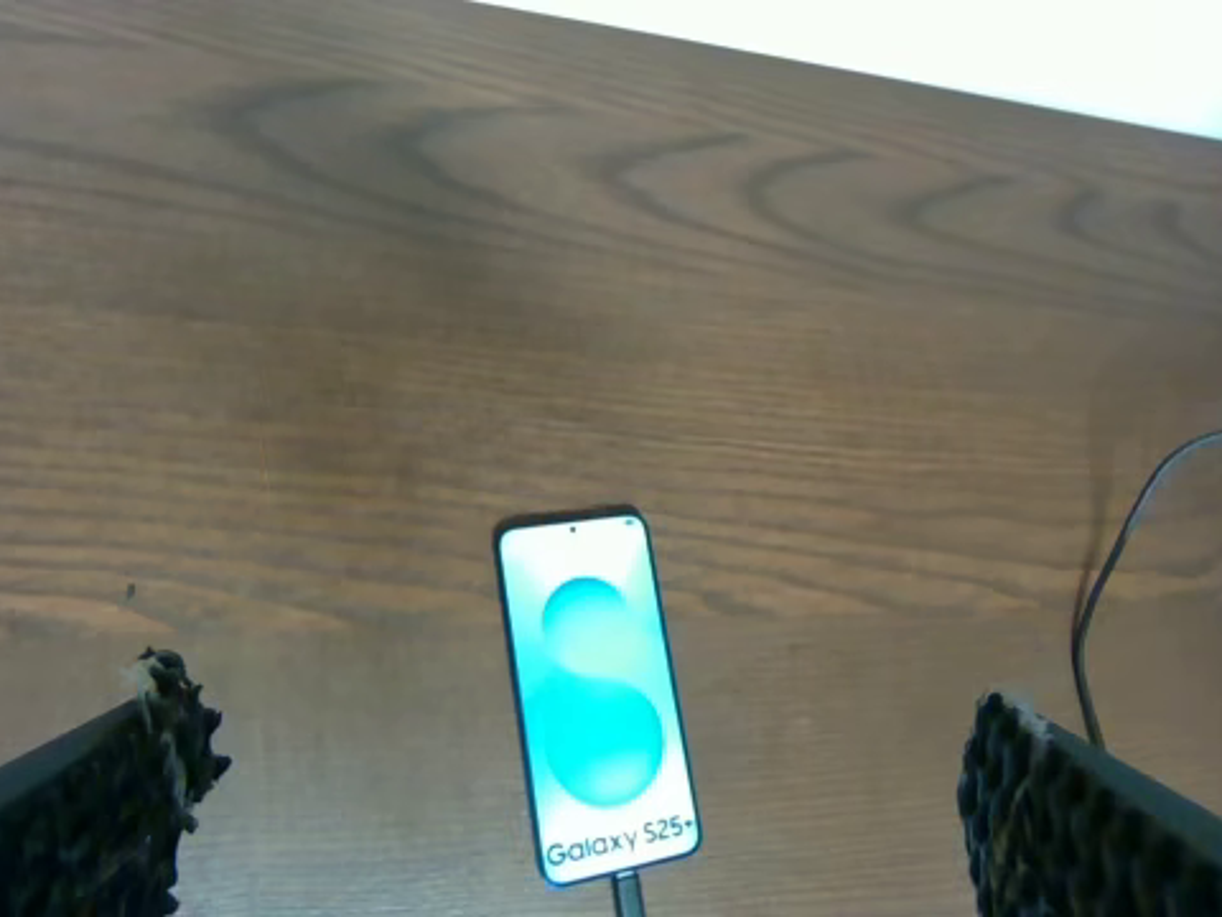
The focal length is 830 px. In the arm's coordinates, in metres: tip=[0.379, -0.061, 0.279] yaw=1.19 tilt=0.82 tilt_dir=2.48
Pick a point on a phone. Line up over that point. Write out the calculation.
Phone: pixel (594, 673)
Going straight down, the gripper lands at: (396, 740)
Offset right in the picture ~ 0.085 m
Offset up in the picture ~ 0.030 m
Picture right, in the arm's axes = (cos(yaw), sin(yaw)) = (cos(1.19), sin(1.19)) = (0.372, 0.928)
Picture up, in the arm's axes = (-sin(yaw), cos(yaw)) = (-0.928, 0.372)
Move = offset right * picture right + offset up * picture up = 0.085 * (0.372, 0.928) + 0.030 * (-0.928, 0.372) = (0.004, 0.090) m
Target = tip + move = (0.379, -0.061) + (0.004, 0.090) = (0.383, 0.029) m
Distance to move = sqrt(0.004**2 + 0.090**2) = 0.090 m
Lined up before moving (within 0.02 m)? 0.090 >= 0.02, so no
